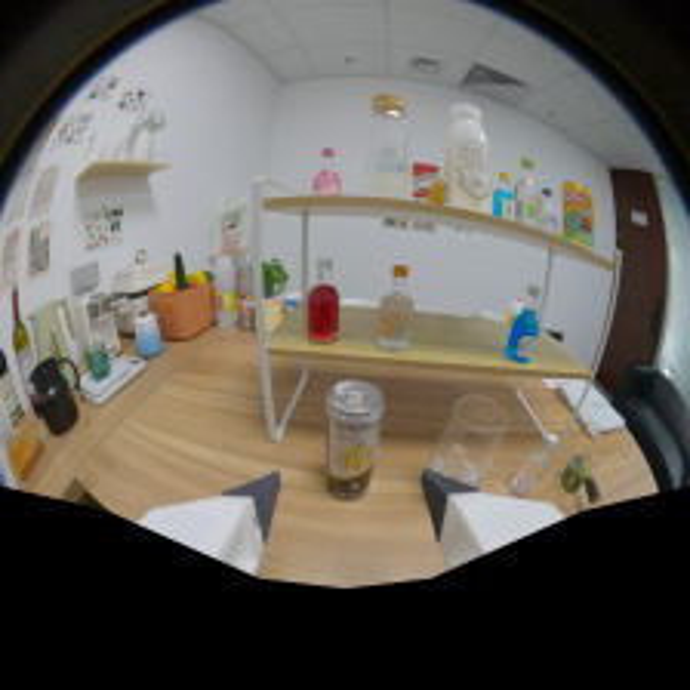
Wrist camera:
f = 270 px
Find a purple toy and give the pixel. Not found
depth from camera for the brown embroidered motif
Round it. No brown embroidered motif in view
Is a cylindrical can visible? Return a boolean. True
